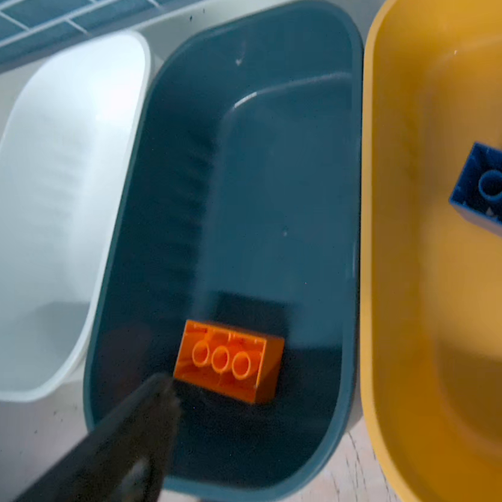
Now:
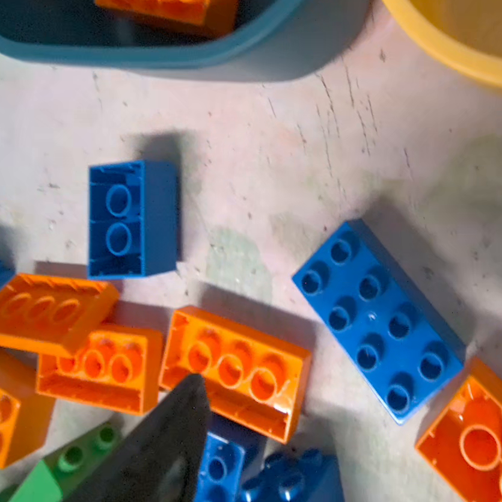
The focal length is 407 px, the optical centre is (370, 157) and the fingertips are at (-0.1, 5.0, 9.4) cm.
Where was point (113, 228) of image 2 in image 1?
out of view
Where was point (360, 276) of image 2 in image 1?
out of view
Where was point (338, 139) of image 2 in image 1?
[365, 490]
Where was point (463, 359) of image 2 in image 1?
out of view
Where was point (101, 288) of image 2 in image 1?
out of view
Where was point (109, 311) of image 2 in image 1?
out of view
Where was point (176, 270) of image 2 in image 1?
out of view
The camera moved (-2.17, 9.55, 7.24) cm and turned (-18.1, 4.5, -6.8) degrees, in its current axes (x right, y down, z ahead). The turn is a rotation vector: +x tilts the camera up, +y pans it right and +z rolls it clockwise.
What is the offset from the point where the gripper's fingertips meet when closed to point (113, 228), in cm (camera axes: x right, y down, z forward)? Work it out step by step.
Match in image 1: out of view, so can't triangulate
Depth by eye ≈ 18.4 cm
Right of the camera ≈ -11.7 cm
Down from the camera ≈ 3.0 cm
Offset = (right, down, depth) − fingertips = (-11.7, 3.0, 18.4) − (-0.1, 5.0, 9.4) = (-11.6, -2.0, 9.0) cm
Would the fingertips close on that exact spot? no
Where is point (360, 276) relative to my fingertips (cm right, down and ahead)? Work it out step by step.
Match in image 1: out of view, so can't triangulate
Depth by eye ≈ 14.9 cm
Right of the camera ≈ -0.4 cm
Down from the camera ≈ 4.1 cm
Offset = (right, down, depth) − fingertips = (-0.4, 4.1, 14.9) − (-0.1, 5.0, 9.4) = (-0.3, -0.9, 5.5) cm
Would the fingertips close on that exact spot? no
